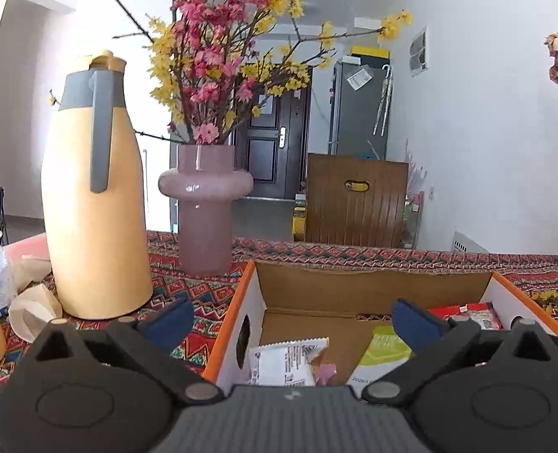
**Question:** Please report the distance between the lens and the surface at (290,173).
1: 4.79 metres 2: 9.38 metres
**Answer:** 1

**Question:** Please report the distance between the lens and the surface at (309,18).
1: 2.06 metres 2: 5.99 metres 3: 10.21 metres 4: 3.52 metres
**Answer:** 4

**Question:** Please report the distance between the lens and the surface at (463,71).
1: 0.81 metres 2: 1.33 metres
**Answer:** 2

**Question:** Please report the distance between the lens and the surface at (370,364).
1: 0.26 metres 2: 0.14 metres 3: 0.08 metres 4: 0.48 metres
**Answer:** 1

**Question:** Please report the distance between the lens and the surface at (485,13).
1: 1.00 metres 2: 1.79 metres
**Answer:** 1

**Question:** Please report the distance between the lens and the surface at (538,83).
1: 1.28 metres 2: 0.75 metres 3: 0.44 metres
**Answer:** 2

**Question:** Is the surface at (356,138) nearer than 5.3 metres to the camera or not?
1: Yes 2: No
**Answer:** 1

